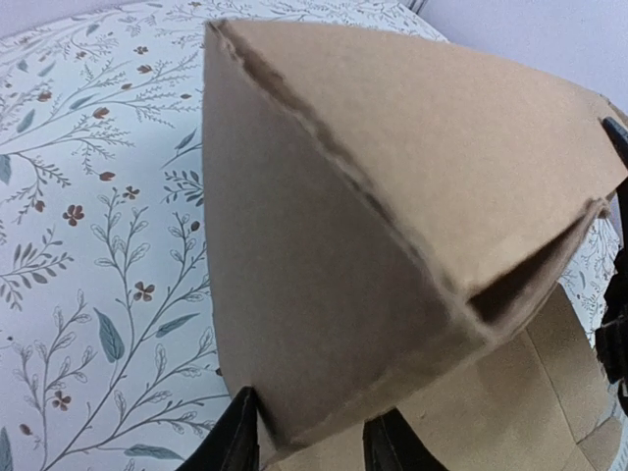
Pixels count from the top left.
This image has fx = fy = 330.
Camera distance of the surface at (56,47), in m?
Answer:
0.267
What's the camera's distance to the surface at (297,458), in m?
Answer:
0.163
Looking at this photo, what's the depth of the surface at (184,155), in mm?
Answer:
247
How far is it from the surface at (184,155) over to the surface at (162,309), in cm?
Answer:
12.3
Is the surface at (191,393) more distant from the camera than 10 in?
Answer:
No
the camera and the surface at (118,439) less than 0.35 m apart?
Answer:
Yes
